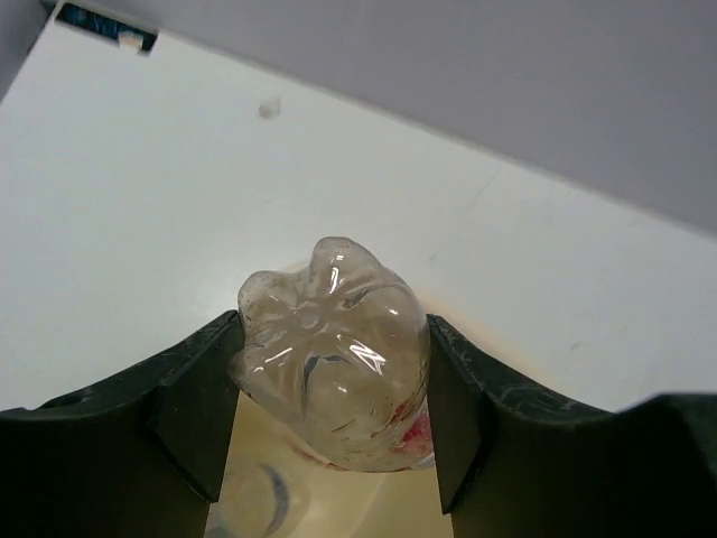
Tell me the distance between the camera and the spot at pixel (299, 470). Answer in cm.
approx. 43.3 cm
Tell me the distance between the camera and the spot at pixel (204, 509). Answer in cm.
approx. 10.7 cm
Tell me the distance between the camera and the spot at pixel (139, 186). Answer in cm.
approx. 47.5 cm
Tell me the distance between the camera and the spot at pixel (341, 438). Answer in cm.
approx. 13.9 cm
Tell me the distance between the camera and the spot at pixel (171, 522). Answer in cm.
approx. 8.9 cm
